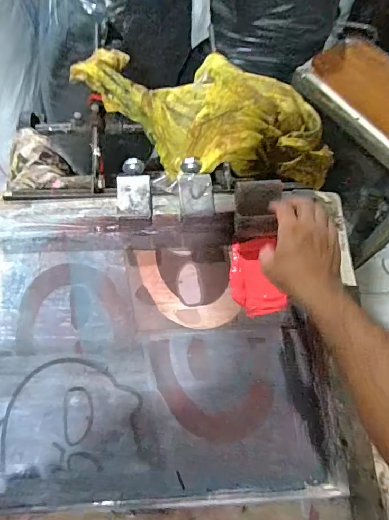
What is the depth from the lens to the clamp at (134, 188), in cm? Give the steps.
Opposite edges: (134, 157), (134, 220)
Real span parallel to the image plane ≈ 10.0 cm
Apparent span = 220 - 157 = 63 px
Focal length ≈ 400 px
Distance from the camera = focal length × real span / apparent span = 400 × 10.0 / 63 = 63.5 cm
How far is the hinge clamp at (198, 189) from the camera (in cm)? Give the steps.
Opposite edges: (191, 157), (198, 218)
Real span parallel to the image plane ≈ 10.2 cm
Apparent span = √((198 - 191)² + (218 - 157)²) = 61 px
Distance from the camera = focal length × real span / apparent span = 400 × 10.2 / 61 = 66.9 cm
